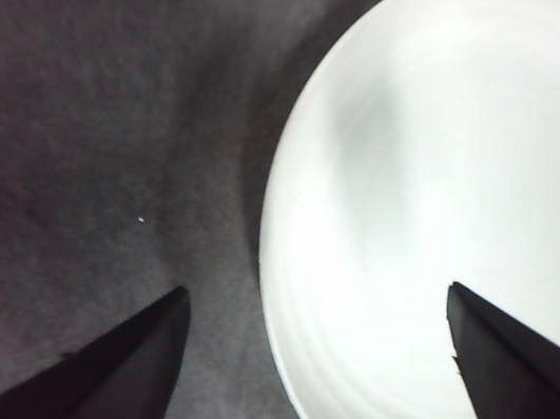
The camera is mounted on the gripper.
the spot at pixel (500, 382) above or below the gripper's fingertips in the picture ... below
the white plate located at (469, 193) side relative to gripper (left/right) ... right
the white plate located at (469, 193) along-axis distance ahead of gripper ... 2.8 inches
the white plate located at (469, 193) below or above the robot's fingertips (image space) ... above
